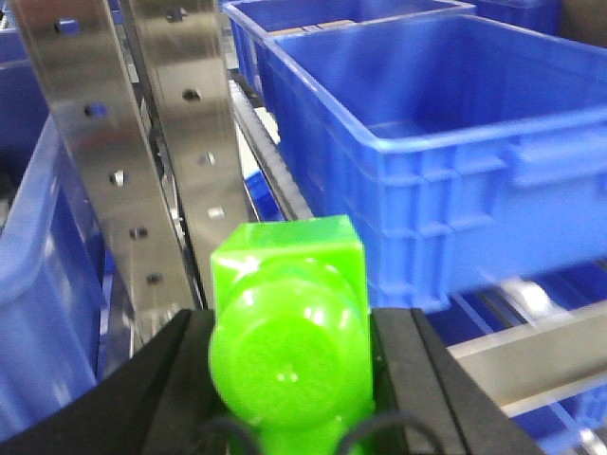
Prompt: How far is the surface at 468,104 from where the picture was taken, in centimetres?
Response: 72.7

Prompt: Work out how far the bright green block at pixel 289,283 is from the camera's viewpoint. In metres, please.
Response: 0.090

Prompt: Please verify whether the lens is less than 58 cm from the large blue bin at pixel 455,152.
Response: yep

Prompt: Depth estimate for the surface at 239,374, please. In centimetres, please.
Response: 8.5

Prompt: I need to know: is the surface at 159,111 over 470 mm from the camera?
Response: nope

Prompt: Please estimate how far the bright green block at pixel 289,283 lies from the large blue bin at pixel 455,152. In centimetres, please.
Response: 28.8

